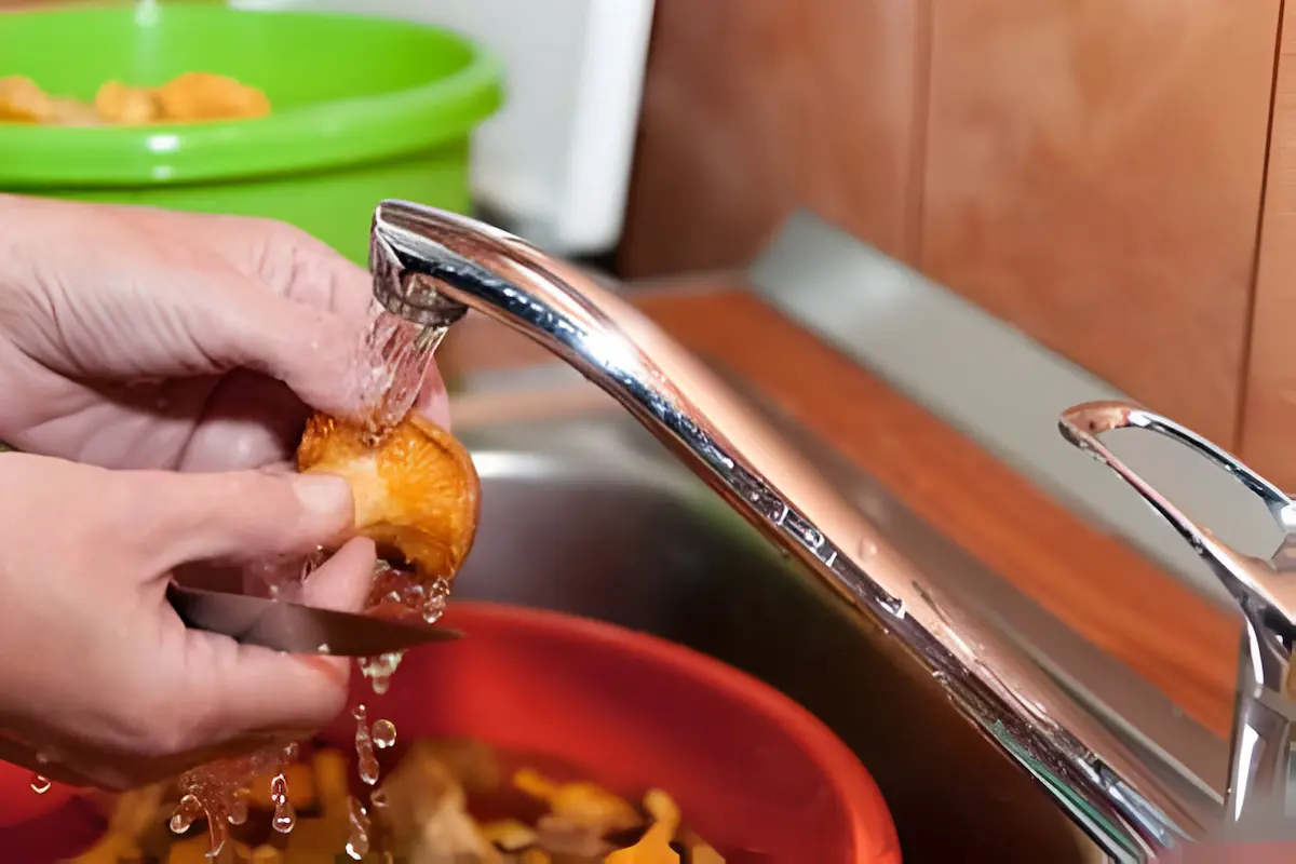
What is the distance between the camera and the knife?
I'd say 57.2 centimeters.
